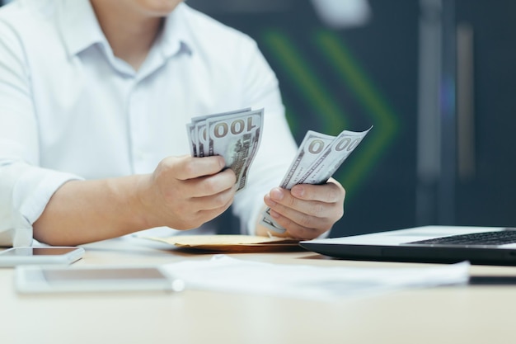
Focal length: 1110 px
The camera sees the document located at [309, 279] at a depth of 0.92 m.
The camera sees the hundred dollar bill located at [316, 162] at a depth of 1.22 m.
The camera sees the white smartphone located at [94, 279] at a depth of 0.93 m.
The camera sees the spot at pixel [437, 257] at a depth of 1.07 m.
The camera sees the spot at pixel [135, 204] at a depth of 1.29 m.
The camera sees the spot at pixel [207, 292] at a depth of 0.90 m.
